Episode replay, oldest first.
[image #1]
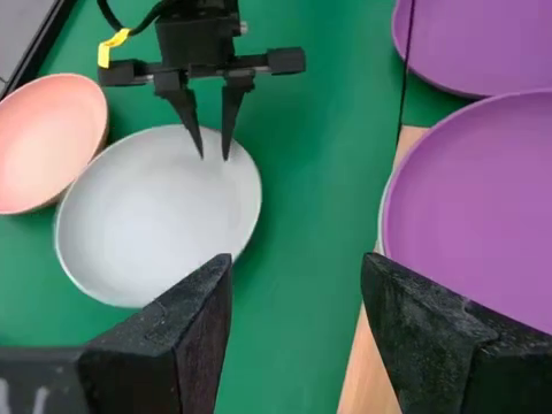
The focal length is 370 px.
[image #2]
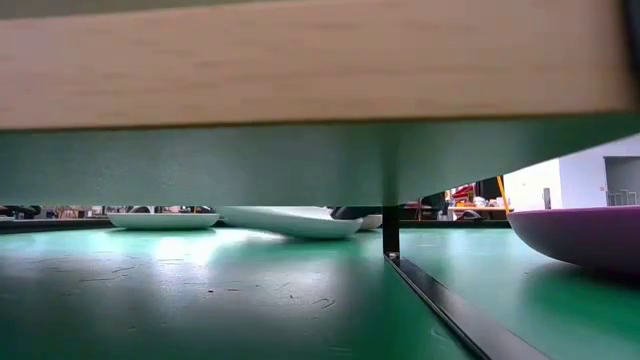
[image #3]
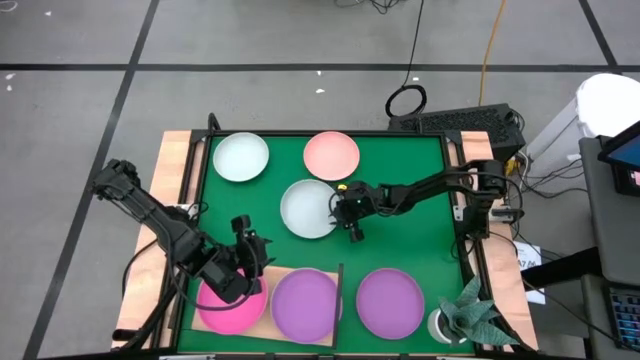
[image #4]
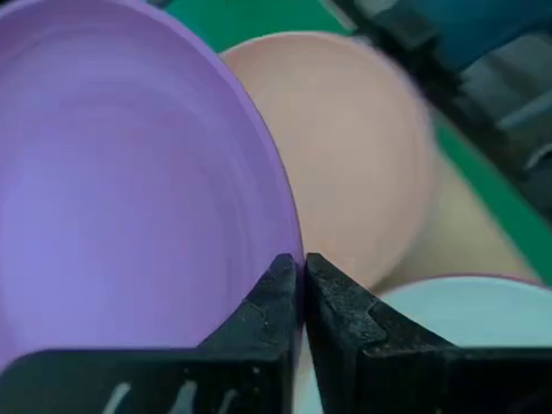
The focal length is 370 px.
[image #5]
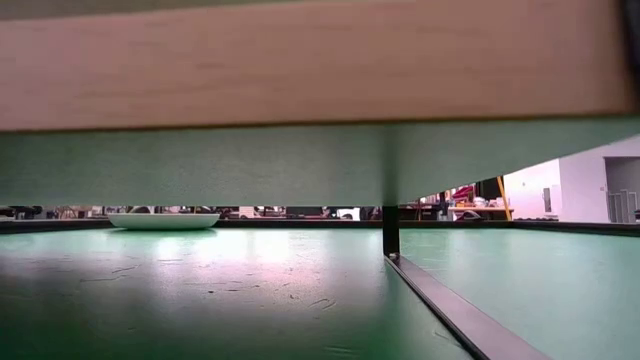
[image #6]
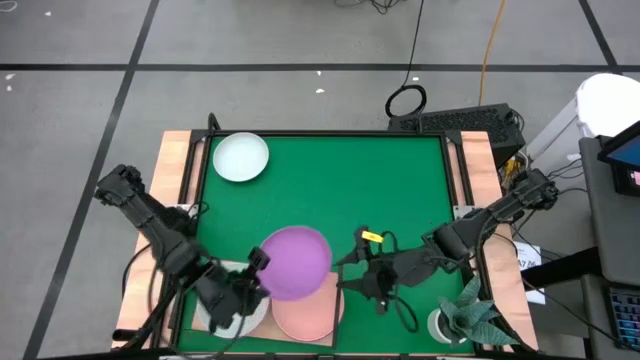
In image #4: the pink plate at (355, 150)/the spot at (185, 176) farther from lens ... The pink plate at (355, 150)
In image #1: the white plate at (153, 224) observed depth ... 36.6 cm
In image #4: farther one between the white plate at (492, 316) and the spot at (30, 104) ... The white plate at (492, 316)
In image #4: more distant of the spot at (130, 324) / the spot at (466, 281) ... The spot at (466, 281)
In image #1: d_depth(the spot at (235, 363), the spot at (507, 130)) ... 4.2 cm
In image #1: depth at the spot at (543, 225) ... 24.5 cm
